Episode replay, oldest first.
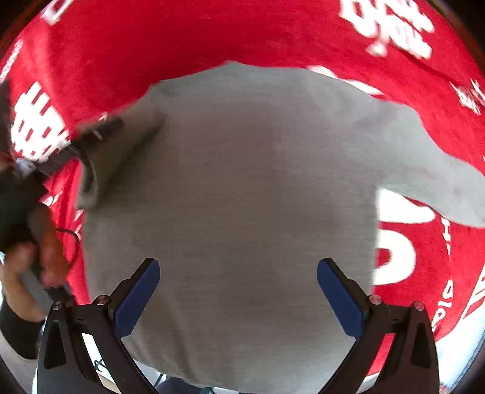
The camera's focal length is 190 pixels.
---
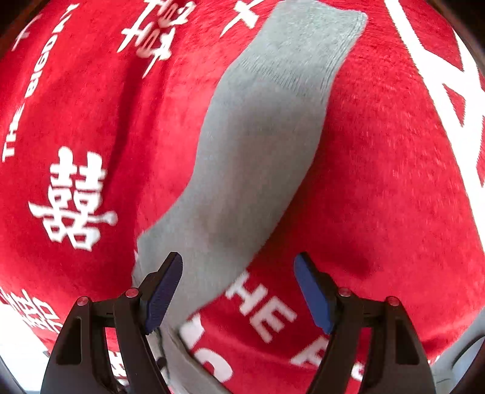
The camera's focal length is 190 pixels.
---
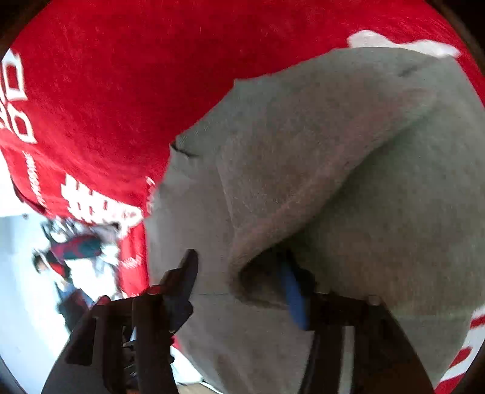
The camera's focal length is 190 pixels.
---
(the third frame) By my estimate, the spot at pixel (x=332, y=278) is 115 mm from the camera.
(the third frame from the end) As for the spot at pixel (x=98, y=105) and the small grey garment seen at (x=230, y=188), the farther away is the spot at pixel (x=98, y=105).
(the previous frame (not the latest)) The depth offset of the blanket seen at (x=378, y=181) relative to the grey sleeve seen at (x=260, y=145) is -50 mm.
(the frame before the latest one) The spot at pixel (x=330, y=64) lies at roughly 91 mm from the camera.
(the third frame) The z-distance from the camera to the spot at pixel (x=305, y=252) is 132 mm.
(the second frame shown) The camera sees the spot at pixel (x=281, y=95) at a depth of 119 mm.
